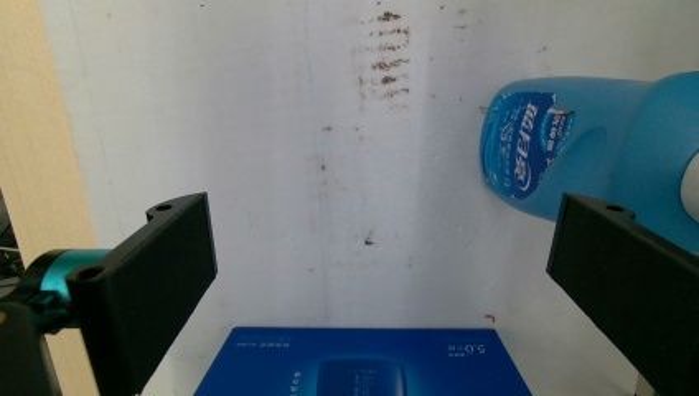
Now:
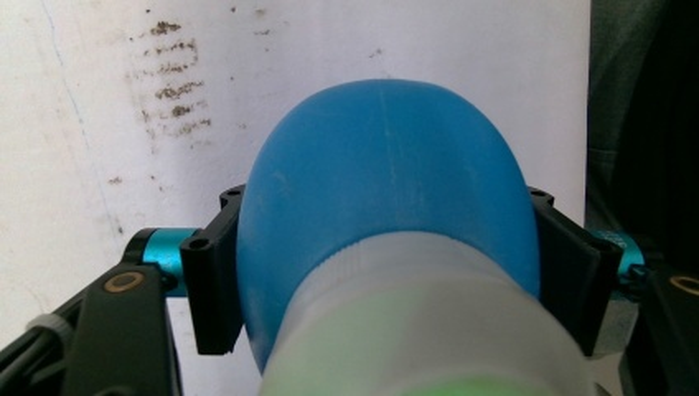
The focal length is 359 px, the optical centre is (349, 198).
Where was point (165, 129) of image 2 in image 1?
[373, 93]
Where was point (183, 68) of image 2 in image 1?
[396, 48]
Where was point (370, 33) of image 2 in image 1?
[540, 34]
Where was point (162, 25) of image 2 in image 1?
[387, 14]
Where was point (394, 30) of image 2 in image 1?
[559, 33]
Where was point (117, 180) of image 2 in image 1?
[329, 128]
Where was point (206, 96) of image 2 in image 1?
[409, 70]
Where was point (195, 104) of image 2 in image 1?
[400, 76]
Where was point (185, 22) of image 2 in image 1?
[404, 13]
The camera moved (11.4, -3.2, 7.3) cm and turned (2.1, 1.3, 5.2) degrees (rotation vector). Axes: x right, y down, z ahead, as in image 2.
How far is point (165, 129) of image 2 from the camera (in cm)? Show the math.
Match in image 1: (373, 93)
Lens distortion: small
Corrected for the turn = (373, 93) rotated by (-2.1, -1.3, -5.2) degrees = (356, 106)
Disparity in x = 356 - 165 = 191 px
Pixels from centre = 356 - 349 = 7 px
Depth = (focal length · move right - pixels from centre · move ahead) / disparity = (359 · 11.4 - 7 · 7.3) / 191 = (4092.6 - 51.1) / 191 = 4041.5 / 191 = 21.2 cm
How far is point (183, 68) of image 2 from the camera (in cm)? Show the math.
Match in image 1: (396, 48)
Lens distortion: small
Corrected for the turn = (396, 48) rotated by (-2.1, -1.3, -5.2) degrees = (374, 60)
Disparity in x = 374 - 183 = 191 px
Pixels from centre = 374 - 349 = 25 px
Depth = (focal length · move right - pixels from centre · move ahead) / disparity = (359 · 11.4 - 25 · 7.3) / 191 = (4092.6 - 182.5) / 191 = 3910.1 / 191 = 20.5 cm
